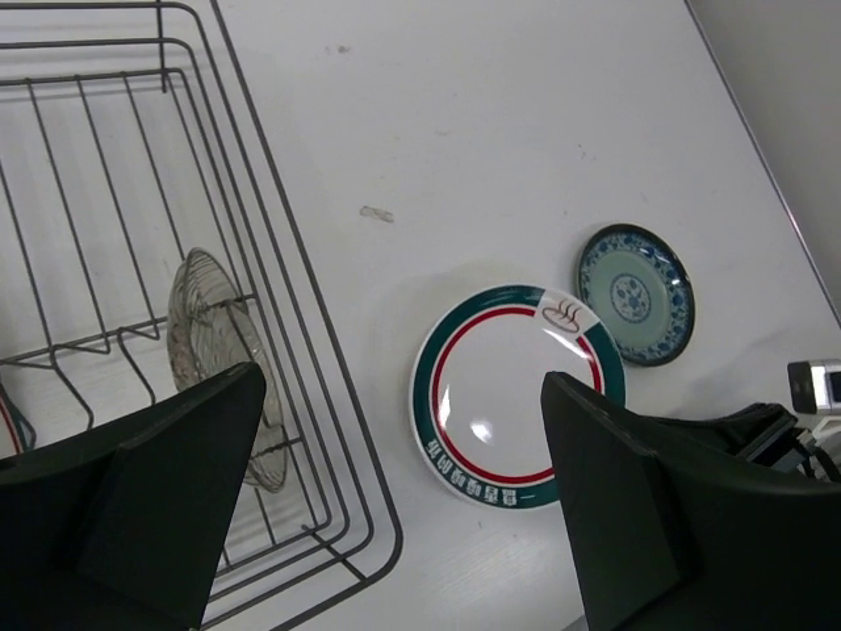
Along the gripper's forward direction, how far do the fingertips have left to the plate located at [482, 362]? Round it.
About 7in along the axis.
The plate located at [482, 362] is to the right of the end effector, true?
Yes
